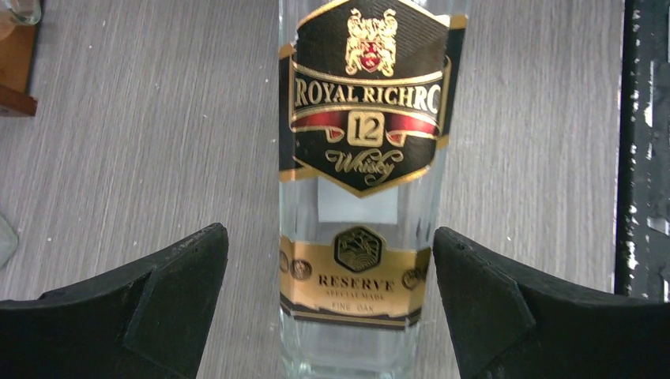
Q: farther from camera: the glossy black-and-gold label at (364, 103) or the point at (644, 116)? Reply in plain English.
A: Out of the glossy black-and-gold label at (364, 103) and the point at (644, 116), the one further from the camera is the point at (644, 116).
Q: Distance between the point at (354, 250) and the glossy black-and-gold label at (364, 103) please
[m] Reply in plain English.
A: The distance of the point at (354, 250) from the glossy black-and-gold label at (364, 103) is about 0.054 m.
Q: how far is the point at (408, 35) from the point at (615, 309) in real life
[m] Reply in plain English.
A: A string stretched from the point at (615, 309) to the point at (408, 35) would measure 0.092 m.
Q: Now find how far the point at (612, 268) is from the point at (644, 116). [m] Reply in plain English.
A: The point at (644, 116) and the point at (612, 268) are 0.093 m apart.
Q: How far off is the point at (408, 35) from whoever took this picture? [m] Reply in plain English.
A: The point at (408, 35) has a depth from the camera of 0.110 m.
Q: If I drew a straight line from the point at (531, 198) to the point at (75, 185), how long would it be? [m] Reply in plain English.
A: The vector from the point at (531, 198) to the point at (75, 185) has a length of 0.317 m.
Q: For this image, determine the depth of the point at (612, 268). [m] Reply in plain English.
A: Seen from the camera, the point at (612, 268) lies at a depth of 0.193 m.
